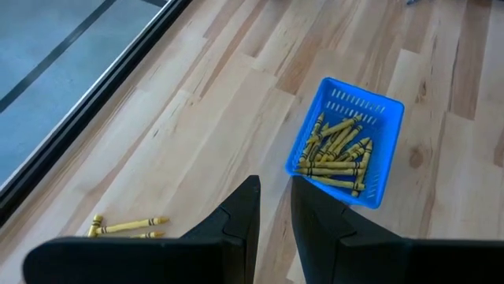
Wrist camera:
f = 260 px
<question>What distance lies between the blue basket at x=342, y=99 and the tips of the gripper (millimetres)?</question>
<answer>298 mm</answer>
<question>Along the direction of approach, how far does the yellow crayon at x=150, y=222 lie ahead of the tips (millimetres)?</question>
<answer>178 mm</answer>
<question>Is 200 mm more than the distance from the fingertips to the black frame rail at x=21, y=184?</question>
<answer>no</answer>
<question>If I want the fingers aimed exactly at the yellow crayon at x=150, y=222, how do I shift them without going forward (millimetres)?</question>
<answer>145 mm to the left, 152 mm down</answer>
